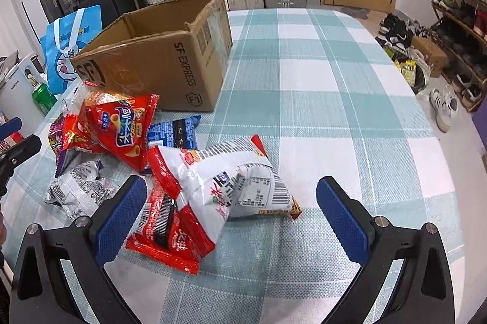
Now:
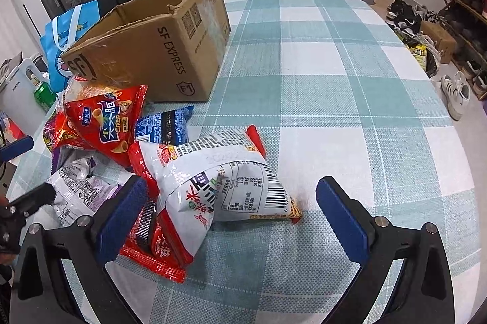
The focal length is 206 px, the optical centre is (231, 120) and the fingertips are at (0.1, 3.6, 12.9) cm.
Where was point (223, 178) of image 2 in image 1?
[240, 177]
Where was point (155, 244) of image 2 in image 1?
[172, 238]
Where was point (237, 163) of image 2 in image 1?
[250, 164]
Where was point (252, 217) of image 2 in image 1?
[261, 212]
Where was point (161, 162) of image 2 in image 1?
[185, 164]
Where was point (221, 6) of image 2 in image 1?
[226, 22]
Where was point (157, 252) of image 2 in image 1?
[173, 246]
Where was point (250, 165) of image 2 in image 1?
[260, 167]
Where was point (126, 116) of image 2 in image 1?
[139, 122]
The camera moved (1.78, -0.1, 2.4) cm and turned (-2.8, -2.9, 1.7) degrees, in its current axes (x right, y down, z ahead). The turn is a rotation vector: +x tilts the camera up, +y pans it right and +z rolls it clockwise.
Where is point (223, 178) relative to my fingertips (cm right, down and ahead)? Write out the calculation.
Same point in image 1: (240, 177)
Lens distortion: small
Corrected for the turn = (240, 177) rotated by (2.8, 2.9, -1.7) degrees = (252, 166)
Disparity in x = 252 − 223 = 29 px
Pixels from centre = 252 − 231 = 21 px
Depth = (focal length × move right − pixels from centre × move ahead) / disparity = (206 × 1.78 − 21 × 2.4) / 29 = (366.68 − 50.4) / 29 = 316.28 / 29 = 10.9 cm
Right of the camera = (x − centre x) × depth / focal length = (223 − 231) × 10.9 / 206 = -0.4 cm
Down from the camera = (y − centre y) × depth / focal length = (178 − 120) × 10.9 / 206 = 3.1 cm
Offset = (right, down, depth) − fingertips = (-0.4, 3.1, 10.9) − (0.1, 3.6, 12.9) = (-0.5, -0.5, -2.0) cm
Would the fingertips close on that exact spot? maybe
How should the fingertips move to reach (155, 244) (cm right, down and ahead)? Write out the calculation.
Same point in image 1: (172, 238)
Lens distortion: too large to triangulate
Depth ≈ 12.1 cm
Right of the camera ≈ -5.4 cm
Down from the camera ≈ 8.8 cm
Offset = (right, down, depth) − fingertips = (-5.4, 8.8, 12.1) − (0.1, 3.6, 12.9) = (-5.5, 5.2, -0.8) cm
Would the fingertips close on that exact spot? no
